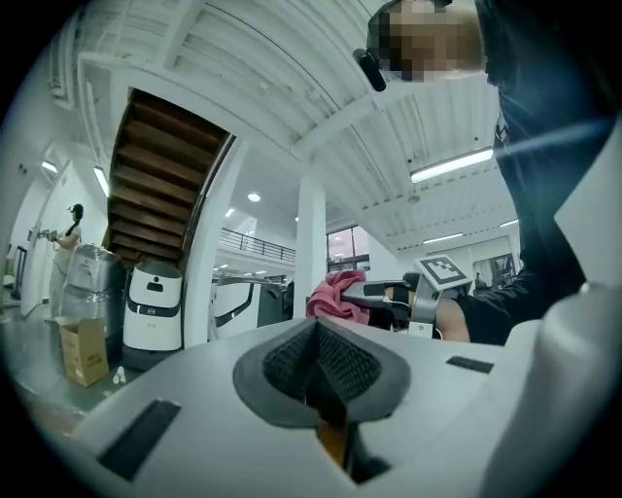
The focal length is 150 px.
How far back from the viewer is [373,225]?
3.460 metres

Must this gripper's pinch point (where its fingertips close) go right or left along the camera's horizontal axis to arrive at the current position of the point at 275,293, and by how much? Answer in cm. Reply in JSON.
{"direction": "left", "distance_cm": 42.9}

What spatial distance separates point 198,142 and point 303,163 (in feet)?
4.314

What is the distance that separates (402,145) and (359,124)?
0.686 m

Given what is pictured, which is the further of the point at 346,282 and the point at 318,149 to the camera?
the point at 318,149

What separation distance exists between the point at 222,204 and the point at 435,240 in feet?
17.267

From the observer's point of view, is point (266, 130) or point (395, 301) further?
point (266, 130)

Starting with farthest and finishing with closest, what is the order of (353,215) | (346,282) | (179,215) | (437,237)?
1. (437,237)
2. (353,215)
3. (179,215)
4. (346,282)

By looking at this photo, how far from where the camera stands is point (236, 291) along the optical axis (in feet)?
4.206

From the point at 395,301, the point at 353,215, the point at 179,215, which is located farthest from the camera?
the point at 353,215

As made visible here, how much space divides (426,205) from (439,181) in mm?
847

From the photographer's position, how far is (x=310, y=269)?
55.90 inches

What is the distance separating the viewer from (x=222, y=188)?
1090 millimetres

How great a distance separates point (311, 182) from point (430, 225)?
152.70 inches

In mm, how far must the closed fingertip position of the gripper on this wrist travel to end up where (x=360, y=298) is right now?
92

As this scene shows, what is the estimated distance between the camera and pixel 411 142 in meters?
1.477

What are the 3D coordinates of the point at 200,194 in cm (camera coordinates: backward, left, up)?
(-155.5, 145.6, 67.6)

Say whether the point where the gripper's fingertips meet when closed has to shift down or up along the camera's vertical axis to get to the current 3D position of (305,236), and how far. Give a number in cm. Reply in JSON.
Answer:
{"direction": "up", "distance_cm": 15.8}

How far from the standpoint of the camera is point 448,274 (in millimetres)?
150

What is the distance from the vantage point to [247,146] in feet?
4.393

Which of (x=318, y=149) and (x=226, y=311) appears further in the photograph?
(x=318, y=149)

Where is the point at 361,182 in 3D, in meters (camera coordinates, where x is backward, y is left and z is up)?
(-2.325, -0.804, 1.096)

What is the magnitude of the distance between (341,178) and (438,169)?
1432 millimetres

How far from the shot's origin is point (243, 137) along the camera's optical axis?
1.263 m

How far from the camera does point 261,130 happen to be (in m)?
1.224

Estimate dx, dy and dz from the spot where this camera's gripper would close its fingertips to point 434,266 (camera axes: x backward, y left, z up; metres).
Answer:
(-0.059, -0.160, 0.026)

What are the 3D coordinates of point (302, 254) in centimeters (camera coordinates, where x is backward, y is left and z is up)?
(-154.4, 11.8, -8.3)
